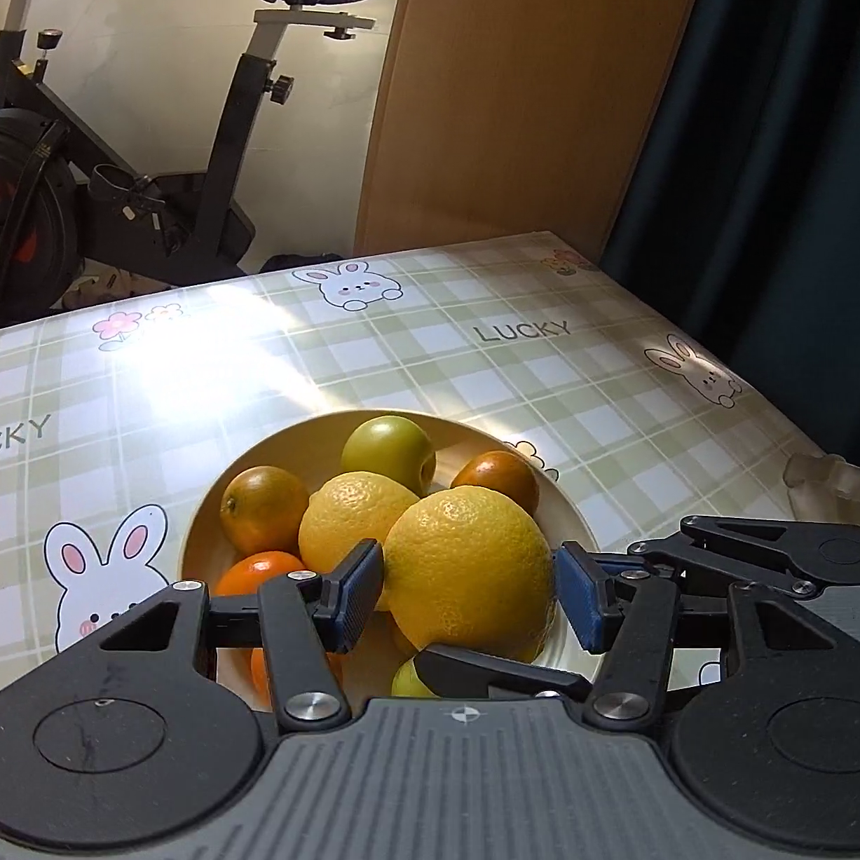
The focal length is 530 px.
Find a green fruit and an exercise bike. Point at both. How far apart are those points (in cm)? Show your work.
Green fruit: at (387, 446), depth ≈ 24.2 cm
Exercise bike: at (127, 186), depth ≈ 62.9 cm
Difference across the image ≈ 62.4 cm
Depth difference = 62.9 - 24.2 = 38.7 cm
Total distance = sqrt(difference across the image^2 + depth difference^2) = sqrt(62.4^2 + 38.7^2) = 73.4 cm
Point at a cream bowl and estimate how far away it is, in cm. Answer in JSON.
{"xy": [205, 537], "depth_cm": 20.9}
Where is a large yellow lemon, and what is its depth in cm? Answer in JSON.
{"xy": [471, 575], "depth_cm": 13.9}
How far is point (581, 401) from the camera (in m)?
0.37
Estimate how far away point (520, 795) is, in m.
0.04
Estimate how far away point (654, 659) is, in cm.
7.1
